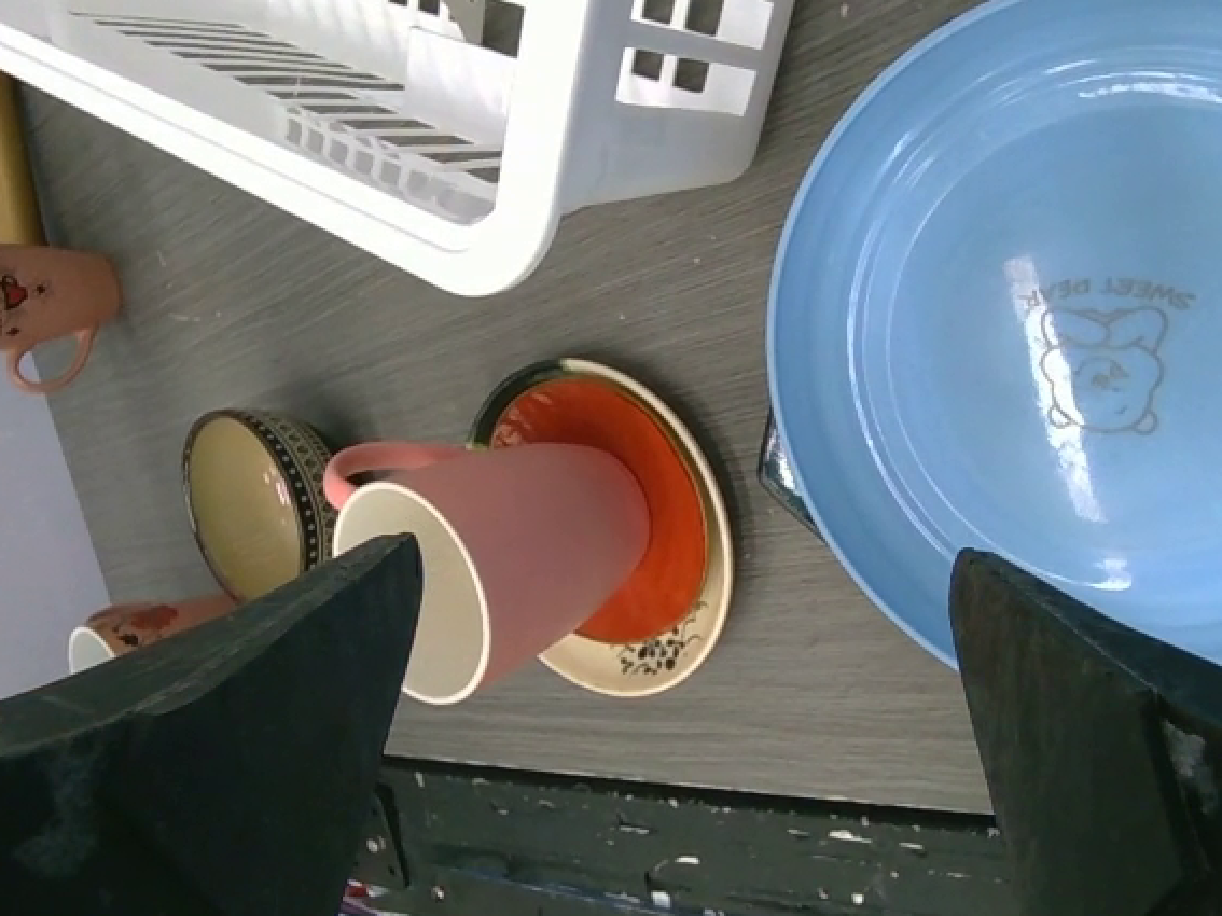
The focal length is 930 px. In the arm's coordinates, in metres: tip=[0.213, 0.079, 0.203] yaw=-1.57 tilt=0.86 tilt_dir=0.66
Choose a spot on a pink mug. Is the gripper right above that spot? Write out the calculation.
Pink mug: pixel (522, 514)
Going straight down, the gripper lands at: (1006, 403)
Gap right in the picture ≈ -0.148 m
Gap up in the picture ≈ -0.047 m
Picture right, in the arm's axes = (cos(yaw), sin(yaw)) = (cos(-1.57), sin(-1.57)) = (0.001, -1.000)
Picture up, in the arm's axes = (-sin(yaw), cos(yaw)) = (1.000, 0.001)
Move = gap right × picture right + gap up × picture up = -0.148 × (0.001, -1.000) + (-0.047) × (1.000, 0.001) = (-0.047, 0.148) m
Target = tip + move = (0.213, 0.079) + (-0.047, 0.148) = (0.166, 0.227) m
Length of the move = √((-0.047)² + 0.148²) = 0.155 m
Lined up (within 0.02 m)? 0.155 ≥ 0.02, so no
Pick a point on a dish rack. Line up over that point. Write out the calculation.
Dish rack: pixel (434, 82)
Going straight down, the gripper lands at: (1006, 403)
Gap right in the picture ≈ -0.203 m
Gap up in the picture ≈ 0.102 m
Picture right, in the arm's axes = (cos(yaw), sin(yaw)) = (cos(-1.57), sin(-1.57)) = (0.001, -1.000)
Picture up, in the arm's axes = (-sin(yaw), cos(yaw)) = (1.000, 0.001)
Move = gap right × picture right + gap up × picture up = -0.203 × (0.001, -1.000) + 0.102 × (1.000, 0.001) = (0.102, 0.203) m
Target = tip + move = (0.213, 0.079) + (0.102, 0.203) = (0.315, 0.282) m
Length of the move = √(0.102² + 0.203²) = 0.227 m
Lined up to begin with (within 0.02 m)? 0.227 ≥ 0.02, so no
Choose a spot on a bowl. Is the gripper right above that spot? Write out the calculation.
Bowl: pixel (264, 518)
Going straight down, the gripper lands at: (1006, 403)
Gap right in the picture ≈ -0.362 m
Gap up in the picture ≈ -0.095 m
Picture right, in the arm's axes = (cos(yaw), sin(yaw)) = (cos(-1.57), sin(-1.57)) = (0.001, -1.000)
Picture up, in the arm's axes = (-sin(yaw), cos(yaw)) = (1.000, 0.001)
Move = gap right × picture right + gap up × picture up = -0.362 × (0.001, -1.000) + (-0.095) × (1.000, 0.001) = (-0.095, 0.362) m
Target = tip + move = (0.213, 0.079) + (-0.095, 0.362) = (0.118, 0.441) m
Length of the move = √((-0.095)² + 0.362²) = 0.374 m
Lined up (within 0.02 m)? 0.374 ≥ 0.02, so no
